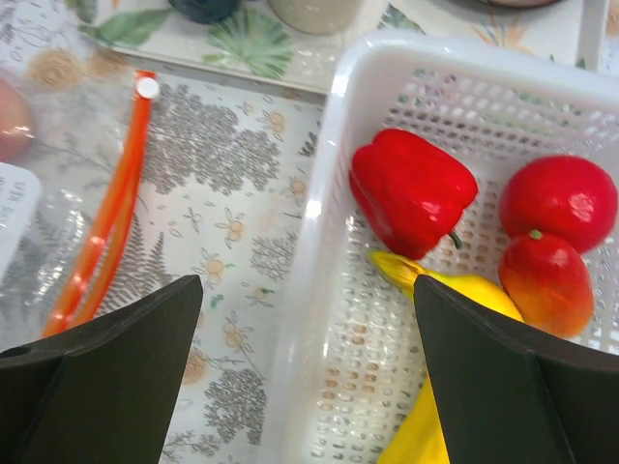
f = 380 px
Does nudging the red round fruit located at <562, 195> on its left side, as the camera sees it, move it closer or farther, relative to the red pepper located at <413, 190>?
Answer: farther
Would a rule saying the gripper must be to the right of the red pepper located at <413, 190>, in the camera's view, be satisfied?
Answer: no
